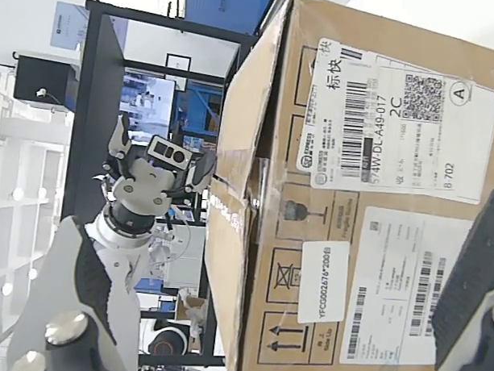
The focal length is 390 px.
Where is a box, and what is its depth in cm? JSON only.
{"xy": [363, 133], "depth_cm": 23.1}
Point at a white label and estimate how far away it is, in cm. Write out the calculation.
Pixel: (407, 255)
Edges: (391, 363), (418, 213)
Apparent size = √((418 − 391)² + (363 − 213)²) = 152 px
Physical size ≈ 9.5 cm
Depth = focal length × physical size ÷ apparent size = 390 × 9.5 ÷ 152 = 24.4 cm
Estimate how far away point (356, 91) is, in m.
0.227
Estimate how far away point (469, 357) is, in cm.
7.0
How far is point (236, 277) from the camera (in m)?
0.237
